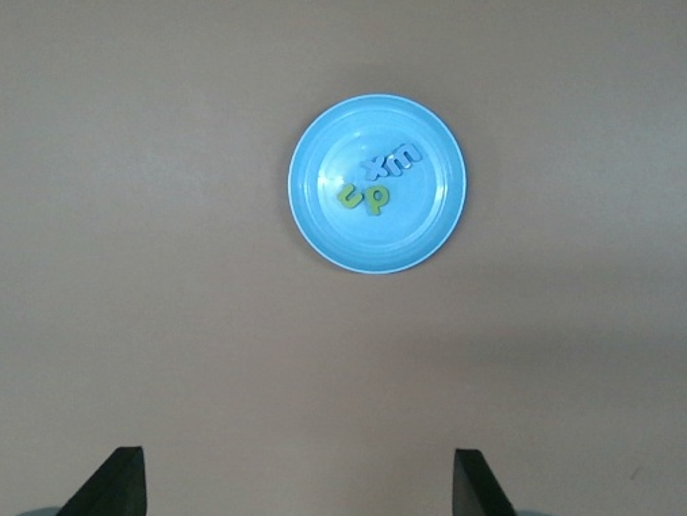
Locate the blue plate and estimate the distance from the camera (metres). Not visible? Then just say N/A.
(436, 229), 0.60 m
